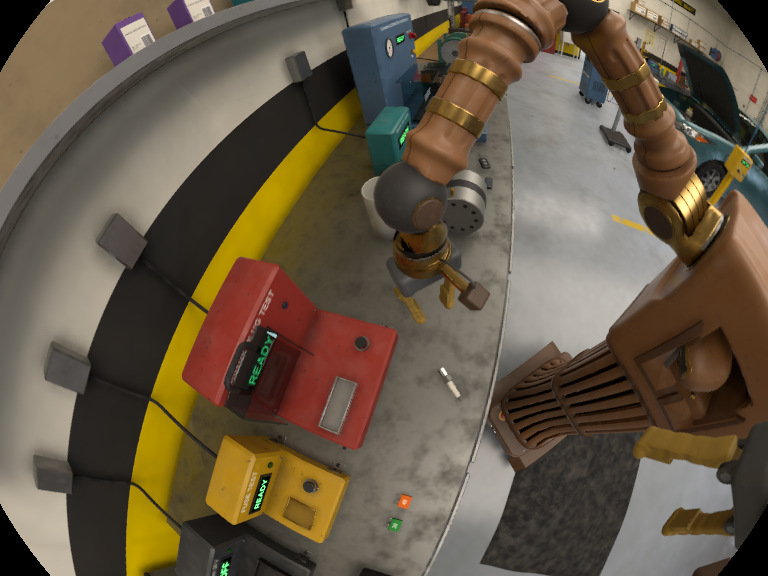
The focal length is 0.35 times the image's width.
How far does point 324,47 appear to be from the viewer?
715mm

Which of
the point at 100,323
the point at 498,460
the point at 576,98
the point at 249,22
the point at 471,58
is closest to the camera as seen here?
the point at 471,58

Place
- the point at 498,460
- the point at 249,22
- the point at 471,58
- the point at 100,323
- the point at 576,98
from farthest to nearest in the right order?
1. the point at 576,98
2. the point at 498,460
3. the point at 249,22
4. the point at 100,323
5. the point at 471,58

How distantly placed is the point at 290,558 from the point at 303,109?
4.218 ft

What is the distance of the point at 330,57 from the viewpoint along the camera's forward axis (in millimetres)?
771

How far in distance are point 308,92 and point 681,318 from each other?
115.3 centimetres

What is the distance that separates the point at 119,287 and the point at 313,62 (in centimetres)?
94.2

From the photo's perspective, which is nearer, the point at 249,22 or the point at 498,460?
the point at 249,22

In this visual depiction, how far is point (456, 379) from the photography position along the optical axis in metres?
0.52

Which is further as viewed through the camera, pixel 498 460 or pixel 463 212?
pixel 498 460

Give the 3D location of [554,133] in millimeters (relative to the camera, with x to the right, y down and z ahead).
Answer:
(1953, -1769, 2240)

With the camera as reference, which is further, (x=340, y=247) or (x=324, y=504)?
(x=340, y=247)

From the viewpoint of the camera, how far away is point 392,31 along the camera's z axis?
0.69 meters

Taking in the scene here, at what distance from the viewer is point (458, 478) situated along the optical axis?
1.369ft

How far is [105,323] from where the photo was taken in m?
0.32

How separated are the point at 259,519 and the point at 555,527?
4.840 ft

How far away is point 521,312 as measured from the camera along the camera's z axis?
4.685ft

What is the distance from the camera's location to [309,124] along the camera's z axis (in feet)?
2.69

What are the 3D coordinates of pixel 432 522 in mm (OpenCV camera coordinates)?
(97, 468, 378)

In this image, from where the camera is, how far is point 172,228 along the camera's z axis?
1.512 ft

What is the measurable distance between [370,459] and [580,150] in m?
3.26

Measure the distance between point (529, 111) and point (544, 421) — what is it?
3493mm

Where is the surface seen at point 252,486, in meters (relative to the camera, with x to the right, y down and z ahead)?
(-0.237, 0.357, 0.343)
